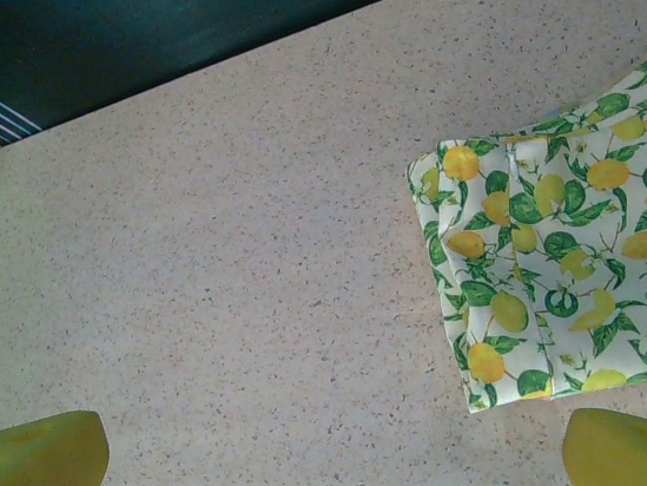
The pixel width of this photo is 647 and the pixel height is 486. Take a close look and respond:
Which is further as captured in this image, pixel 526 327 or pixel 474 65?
pixel 474 65

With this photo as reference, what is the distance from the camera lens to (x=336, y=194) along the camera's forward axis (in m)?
0.40

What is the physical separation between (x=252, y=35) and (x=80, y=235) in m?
0.28

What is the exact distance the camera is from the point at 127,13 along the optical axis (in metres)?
0.45

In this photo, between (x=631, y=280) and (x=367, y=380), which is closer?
(x=631, y=280)

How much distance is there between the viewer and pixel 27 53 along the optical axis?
485mm

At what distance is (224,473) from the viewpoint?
35.3cm

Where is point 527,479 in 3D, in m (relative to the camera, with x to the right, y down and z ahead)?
(0.127, 0.147, 0.278)

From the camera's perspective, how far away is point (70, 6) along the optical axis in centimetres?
44.1

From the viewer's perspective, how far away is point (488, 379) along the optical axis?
0.25 meters

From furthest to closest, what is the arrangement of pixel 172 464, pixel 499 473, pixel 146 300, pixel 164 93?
pixel 164 93 > pixel 146 300 > pixel 172 464 > pixel 499 473

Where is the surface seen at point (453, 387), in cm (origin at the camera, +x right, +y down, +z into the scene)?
(8.9, 9.9, 31.2)

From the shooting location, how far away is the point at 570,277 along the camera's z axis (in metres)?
0.28

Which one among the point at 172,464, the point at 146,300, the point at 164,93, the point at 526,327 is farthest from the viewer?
the point at 164,93

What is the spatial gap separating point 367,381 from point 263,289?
11.9cm

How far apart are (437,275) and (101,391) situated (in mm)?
326

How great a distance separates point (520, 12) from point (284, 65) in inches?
8.60

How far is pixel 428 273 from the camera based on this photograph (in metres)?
0.34

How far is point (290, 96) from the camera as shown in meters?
0.45

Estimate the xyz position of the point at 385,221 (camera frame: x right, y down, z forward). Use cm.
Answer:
(5.0, -1.7, 37.1)

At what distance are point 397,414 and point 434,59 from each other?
295 millimetres

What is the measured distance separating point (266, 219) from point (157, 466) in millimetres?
228

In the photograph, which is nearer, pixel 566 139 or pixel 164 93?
pixel 566 139
